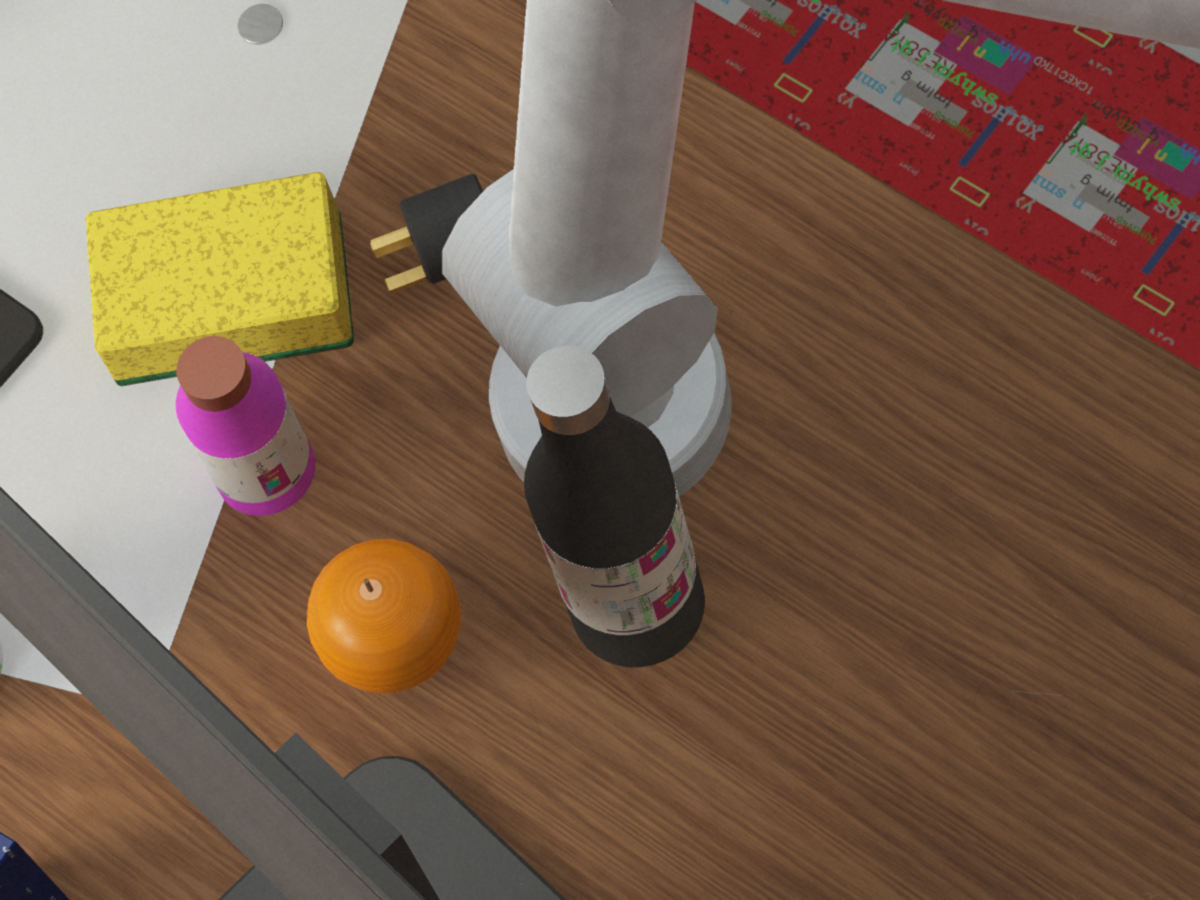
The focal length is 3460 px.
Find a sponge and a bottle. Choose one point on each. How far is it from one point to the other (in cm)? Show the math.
Sponge: at (219, 275), depth ≈ 157.6 cm
Bottle: at (242, 427), depth ≈ 149.5 cm
Gap across the image ≈ 7.2 cm
Depth gap = 157.6 - 149.5 = 8.1 cm
Total distance = √(gap across the image² + depth gap²) = √(7.2² + 8.1²) = 10.8 cm
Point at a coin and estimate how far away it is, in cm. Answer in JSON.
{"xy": [260, 24], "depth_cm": 167.4}
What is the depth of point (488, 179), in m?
1.625
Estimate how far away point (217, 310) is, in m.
1.569
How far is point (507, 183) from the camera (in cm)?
143.5
